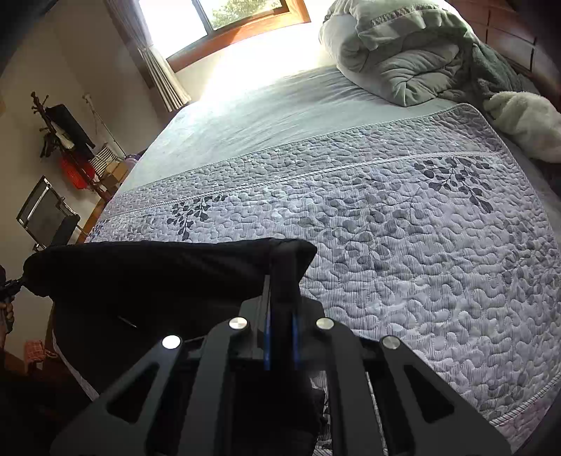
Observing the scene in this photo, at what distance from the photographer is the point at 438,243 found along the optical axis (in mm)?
249

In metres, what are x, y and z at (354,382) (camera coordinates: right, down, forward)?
(0.022, 0.045, 0.050)

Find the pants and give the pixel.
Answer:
(157, 276)

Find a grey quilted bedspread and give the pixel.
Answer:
[403, 228]

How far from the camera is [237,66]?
144.1 centimetres

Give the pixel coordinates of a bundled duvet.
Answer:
(396,52)

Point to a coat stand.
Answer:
(42, 111)

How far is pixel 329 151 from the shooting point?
462mm

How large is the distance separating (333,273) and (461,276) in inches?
7.27

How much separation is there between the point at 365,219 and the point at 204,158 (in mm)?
592

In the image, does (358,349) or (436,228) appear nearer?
(358,349)

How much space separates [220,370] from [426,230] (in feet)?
1.047

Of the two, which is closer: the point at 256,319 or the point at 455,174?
the point at 256,319

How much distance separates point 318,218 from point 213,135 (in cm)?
67.6

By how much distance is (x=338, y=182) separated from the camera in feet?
1.291

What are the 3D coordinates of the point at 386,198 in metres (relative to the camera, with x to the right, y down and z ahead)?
(0.175, -0.052, 0.328)

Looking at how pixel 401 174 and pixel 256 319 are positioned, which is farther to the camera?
pixel 401 174

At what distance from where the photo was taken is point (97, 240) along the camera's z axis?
605 mm

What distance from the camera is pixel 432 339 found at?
0.608ft

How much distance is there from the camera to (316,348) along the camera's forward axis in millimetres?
71

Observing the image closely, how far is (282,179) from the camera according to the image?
0.458 metres
